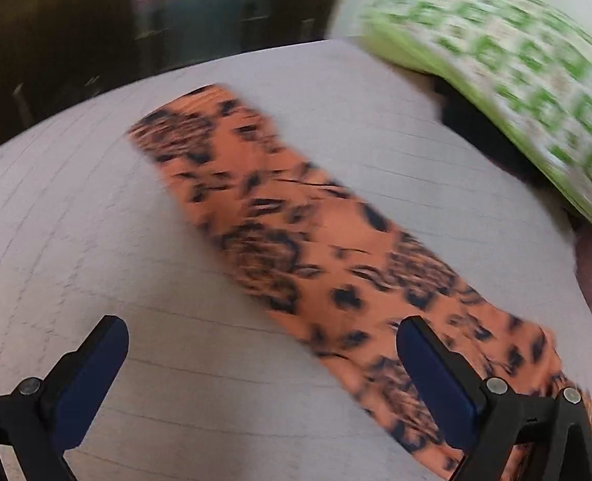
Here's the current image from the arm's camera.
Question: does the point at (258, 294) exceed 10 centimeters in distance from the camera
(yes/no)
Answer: yes

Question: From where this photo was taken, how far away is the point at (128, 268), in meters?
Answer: Estimated at 0.194 meters.

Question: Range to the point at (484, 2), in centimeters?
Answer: 30.2 centimeters from the camera.

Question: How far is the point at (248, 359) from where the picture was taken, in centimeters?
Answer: About 18.5 centimeters.

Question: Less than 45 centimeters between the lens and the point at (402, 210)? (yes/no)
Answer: yes

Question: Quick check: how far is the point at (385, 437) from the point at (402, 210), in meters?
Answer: Looks like 0.200 meters.

